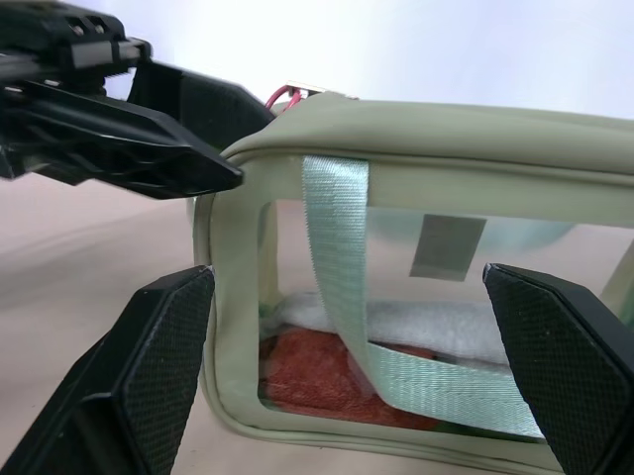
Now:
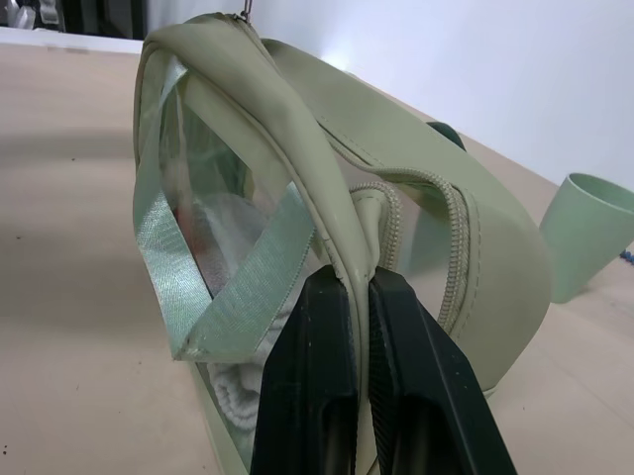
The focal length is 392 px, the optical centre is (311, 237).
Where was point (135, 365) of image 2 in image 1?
hidden
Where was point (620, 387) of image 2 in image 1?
hidden
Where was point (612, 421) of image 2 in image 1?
hidden
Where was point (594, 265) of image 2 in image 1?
hidden
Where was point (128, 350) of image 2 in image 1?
hidden
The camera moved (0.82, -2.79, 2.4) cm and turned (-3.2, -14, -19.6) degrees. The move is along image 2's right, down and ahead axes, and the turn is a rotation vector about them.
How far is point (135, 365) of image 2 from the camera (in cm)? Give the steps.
Match in image 1: hidden, so can't triangulate
Depth by eye ≈ 20.7 cm
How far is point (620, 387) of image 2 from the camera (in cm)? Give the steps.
Match in image 1: hidden, so can't triangulate
Depth by eye ≈ 27.3 cm
